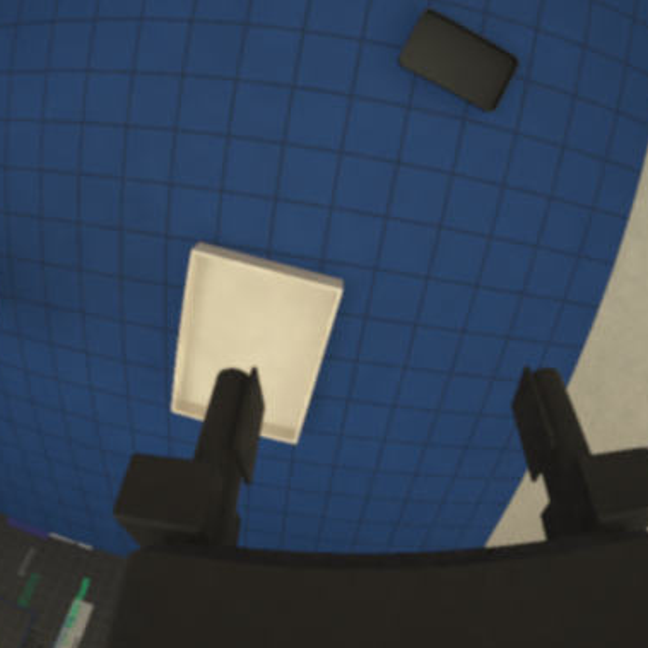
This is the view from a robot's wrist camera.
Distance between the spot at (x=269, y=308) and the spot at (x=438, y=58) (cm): 24
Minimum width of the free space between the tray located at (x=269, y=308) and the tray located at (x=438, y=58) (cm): 17
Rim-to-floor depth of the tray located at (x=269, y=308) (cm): 2
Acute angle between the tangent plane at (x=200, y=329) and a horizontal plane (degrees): 0
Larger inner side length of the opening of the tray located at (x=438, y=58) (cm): 8
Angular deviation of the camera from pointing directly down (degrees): 27
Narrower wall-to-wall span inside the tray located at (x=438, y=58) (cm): 5
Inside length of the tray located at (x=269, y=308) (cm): 16
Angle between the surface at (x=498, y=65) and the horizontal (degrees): 1
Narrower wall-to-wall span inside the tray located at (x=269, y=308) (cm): 12
